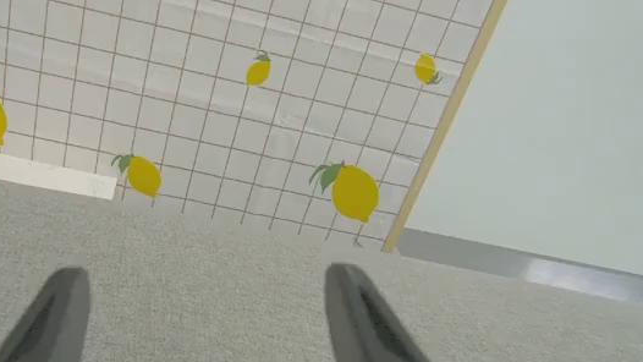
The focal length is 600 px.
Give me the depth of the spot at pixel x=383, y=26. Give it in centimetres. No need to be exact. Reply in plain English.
Around 87 centimeters.
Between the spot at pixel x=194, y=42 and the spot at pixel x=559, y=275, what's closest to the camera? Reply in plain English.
the spot at pixel x=194, y=42
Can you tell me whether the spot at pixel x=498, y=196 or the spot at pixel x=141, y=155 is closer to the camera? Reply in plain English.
The spot at pixel x=141, y=155, I think.
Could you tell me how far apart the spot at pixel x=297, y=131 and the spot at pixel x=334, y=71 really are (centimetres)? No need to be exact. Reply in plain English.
Best guess: 10 centimeters.
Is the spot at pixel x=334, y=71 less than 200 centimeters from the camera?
Yes
